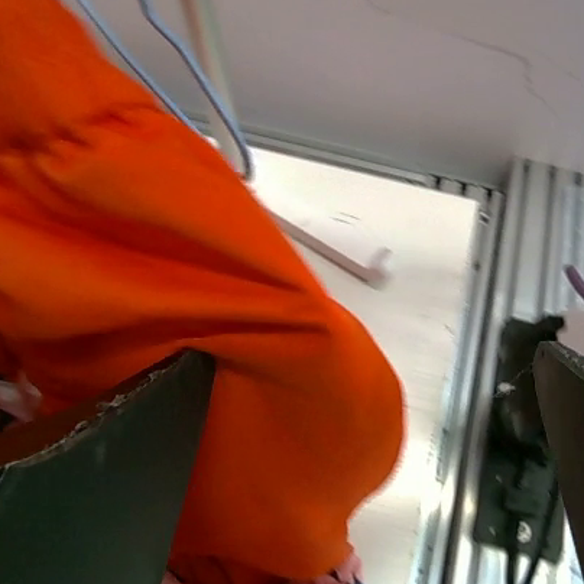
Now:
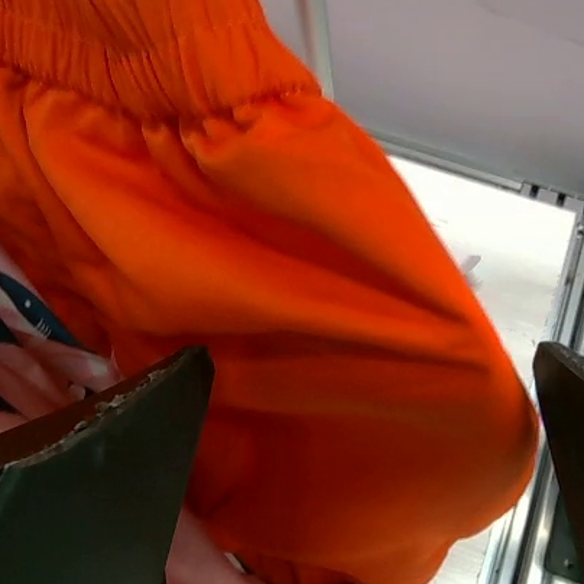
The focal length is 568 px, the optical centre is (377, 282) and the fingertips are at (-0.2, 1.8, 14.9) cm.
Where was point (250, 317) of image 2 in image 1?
[128, 314]
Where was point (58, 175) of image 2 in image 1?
out of view
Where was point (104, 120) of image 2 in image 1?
out of view
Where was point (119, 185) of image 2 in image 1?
out of view
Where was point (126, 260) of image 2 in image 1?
out of view
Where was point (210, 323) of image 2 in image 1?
[93, 323]
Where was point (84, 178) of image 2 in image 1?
out of view
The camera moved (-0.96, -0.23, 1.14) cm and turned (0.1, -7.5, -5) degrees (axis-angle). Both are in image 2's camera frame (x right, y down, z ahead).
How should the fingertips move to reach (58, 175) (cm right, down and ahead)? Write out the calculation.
Same point in image 1: out of view, so can't triangulate
Depth ≈ 14.3 cm
Right of the camera = (x − centre x) × depth / focal length = (58 − 377) × 14.3 / 568 = -8.0 cm
Down from the camera = (y − centre y) × depth / focal length = (175 − 282) × 14.3 / 568 = -2.7 cm
From the fingertips = (right, down, depth) − fingertips = (-8.0, -2.7, 14.3) − (-0.2, 1.8, 14.9) = (-7.8, -4.5, -0.6) cm
Between the fingers? no
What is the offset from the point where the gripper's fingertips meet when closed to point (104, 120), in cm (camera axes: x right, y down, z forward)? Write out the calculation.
Same point in image 1: out of view, so can't triangulate
Depth ≈ 14.4 cm
Right of the camera = (x − centre x) × depth / focal length = (104 − 377) × 14.4 / 568 = -6.9 cm
Down from the camera = (y − centre y) × depth / focal length = (120 − 282) × 14.4 / 568 = -4.1 cm
From the fingertips = (right, down, depth) − fingertips = (-6.9, -4.1, 14.4) − (-0.2, 1.8, 14.9) = (-6.7, -5.9, -0.5) cm
Between the fingers? no
